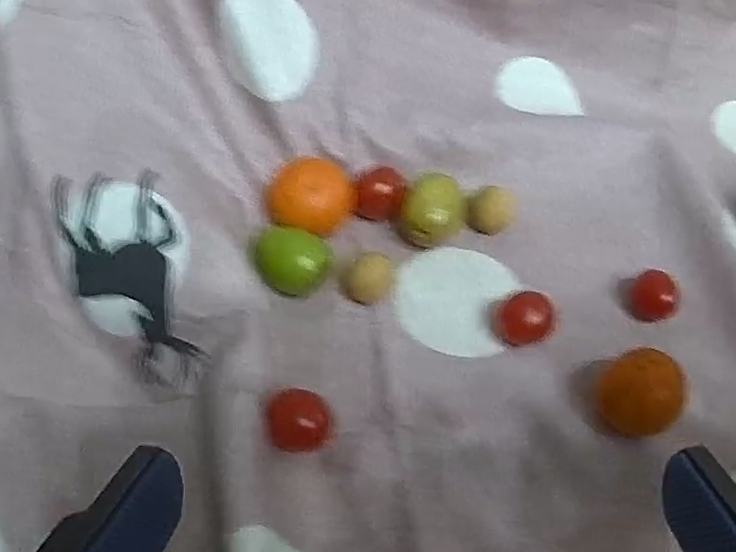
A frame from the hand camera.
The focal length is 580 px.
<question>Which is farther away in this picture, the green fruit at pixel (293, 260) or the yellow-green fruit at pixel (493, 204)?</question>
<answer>the yellow-green fruit</answer>
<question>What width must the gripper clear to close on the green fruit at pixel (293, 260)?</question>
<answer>3.9 cm</answer>
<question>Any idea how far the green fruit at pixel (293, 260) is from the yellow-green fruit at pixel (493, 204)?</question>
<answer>11.8 cm</answer>
